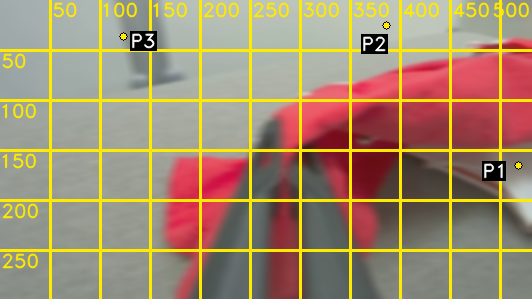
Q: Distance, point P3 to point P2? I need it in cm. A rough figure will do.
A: They're about 69 centimetres apart.
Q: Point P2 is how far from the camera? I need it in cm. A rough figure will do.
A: Point P2 sits about 82 centimetres away.
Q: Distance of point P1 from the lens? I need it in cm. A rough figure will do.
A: Depth: 20 centimetres.
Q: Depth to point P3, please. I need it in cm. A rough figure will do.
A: It's roughly 56 centimetres from the lens.
